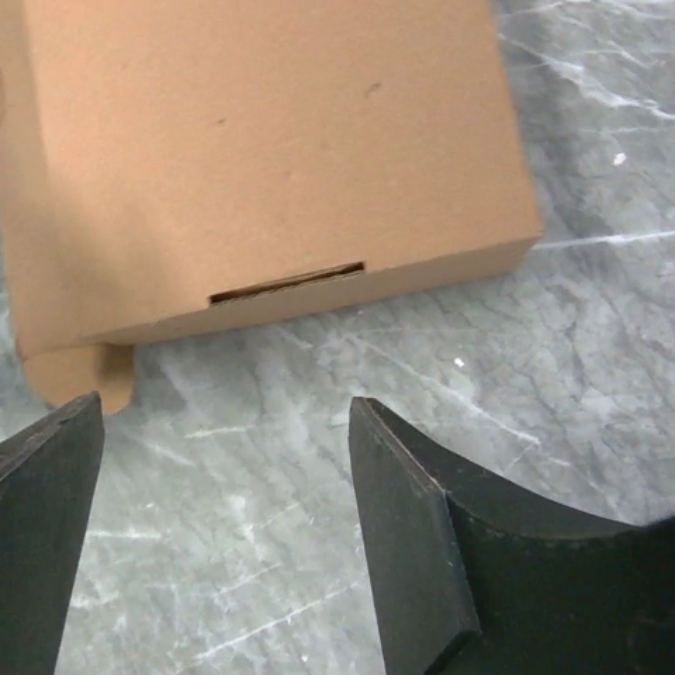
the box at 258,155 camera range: 23.0 cm
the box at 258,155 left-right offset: right 0.8 cm
